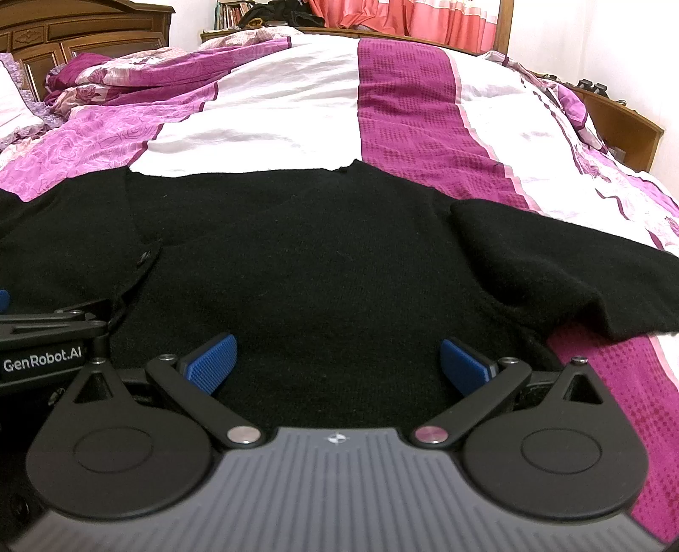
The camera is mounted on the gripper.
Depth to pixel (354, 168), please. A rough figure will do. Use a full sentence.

Pixel (354, 168) has a depth from the camera of 12 in.

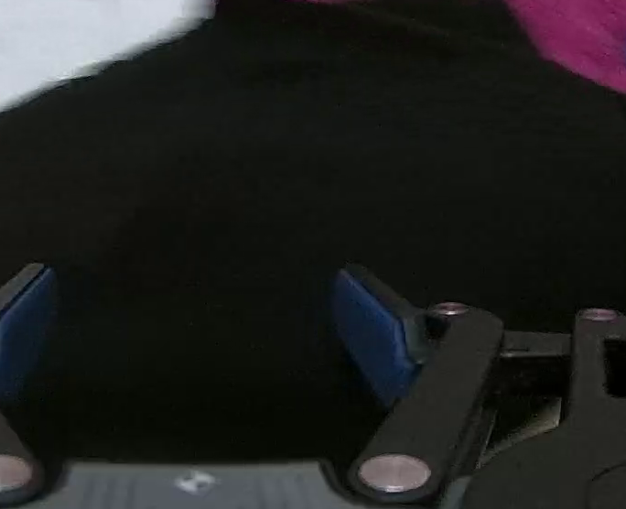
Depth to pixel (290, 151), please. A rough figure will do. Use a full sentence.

Pixel (290, 151) has a depth from the camera of 10 in.

